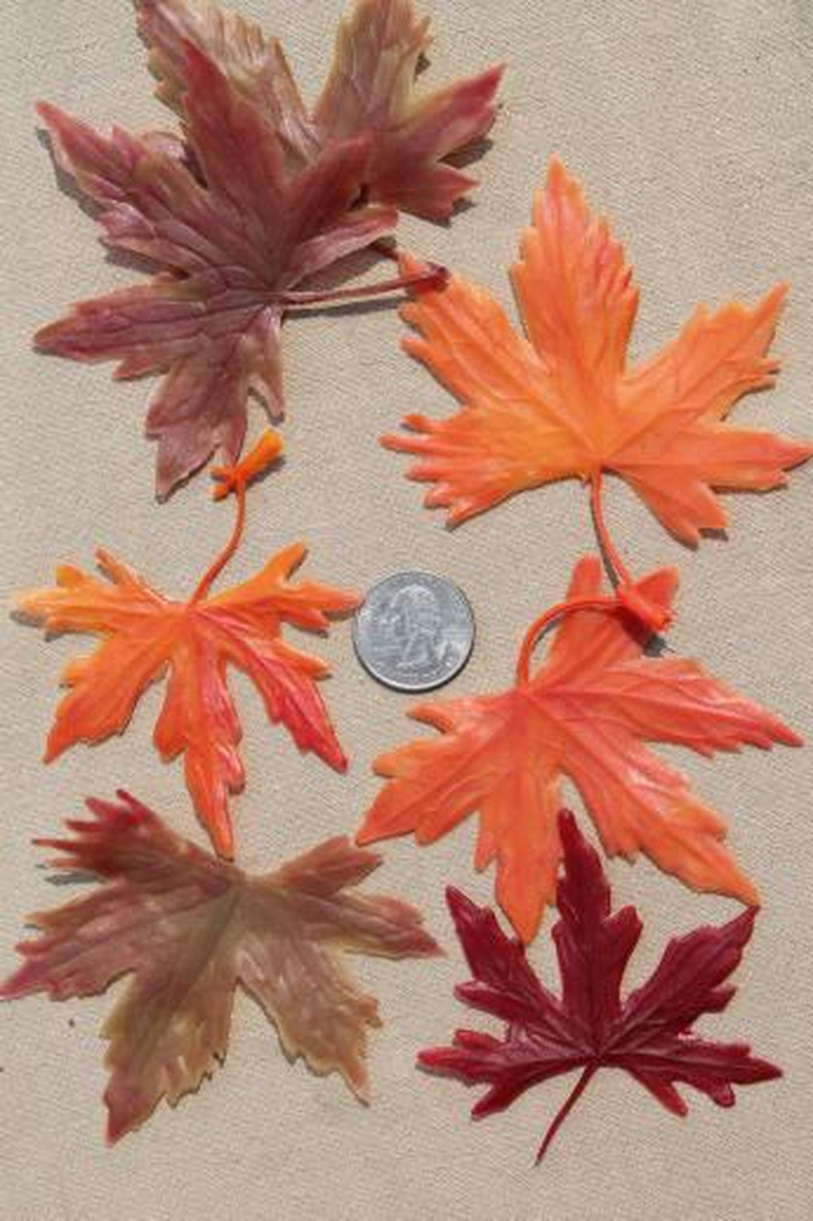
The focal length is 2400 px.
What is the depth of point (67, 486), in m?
0.490
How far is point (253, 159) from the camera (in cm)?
47.3
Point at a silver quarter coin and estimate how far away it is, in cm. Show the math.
Pixel: (413, 632)
Edges: (361, 661), (467, 602)
Span in the image = sqrt((467 - 361)^2 + (661 - 602)^2) = 121 px
Physical span ≈ 2.4 cm
Depth = focal length * physical span / span in the image = 2400 * 2.4 / 121 = 47.6 cm
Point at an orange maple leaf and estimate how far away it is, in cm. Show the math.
Pixel: (580, 750)
Edges: (364, 826), (769, 713)
Span in the image = sqrt((769 - 364)^2 + (826 - 713)^2) = 420 px
Physical span ≈ 8.3 cm
Depth = focal length * physical span / span in the image = 2400 * 8.3 / 420 = 47.4 cm
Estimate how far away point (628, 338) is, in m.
0.478
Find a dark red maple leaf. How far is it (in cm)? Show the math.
Pixel: (206, 260)
Edges: (168, 491), (229, 81)
Span in the image = sqrt((229 - 168)^2 + (491 - 81)^2) = 415 px
Physical span ≈ 8.3 cm
Depth = focal length * physical span / span in the image = 2400 * 8.3 / 415 = 48.0 cm
